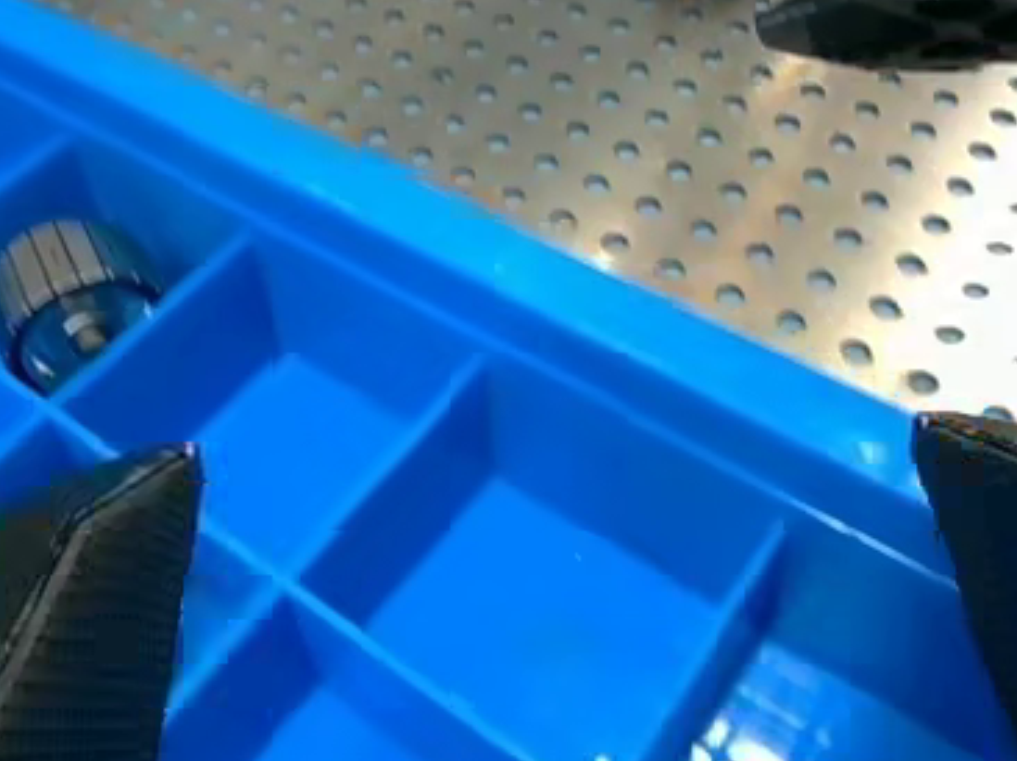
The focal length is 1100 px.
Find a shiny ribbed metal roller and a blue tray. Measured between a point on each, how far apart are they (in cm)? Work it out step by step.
Shiny ribbed metal roller: at (70, 281), depth ≈ 20.6 cm
Blue tray: at (582, 670), depth ≈ 19.1 cm
Offset across the image ≈ 11.6 cm
Depth offset = 20.6 − 19.1 = 1.5 cm
Total distance = √(offset across the image² + depth offset²) = √(11.6² + 1.5²) = 11.7 cm
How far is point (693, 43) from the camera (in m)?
0.334
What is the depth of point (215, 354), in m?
0.217
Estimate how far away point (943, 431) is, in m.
0.101
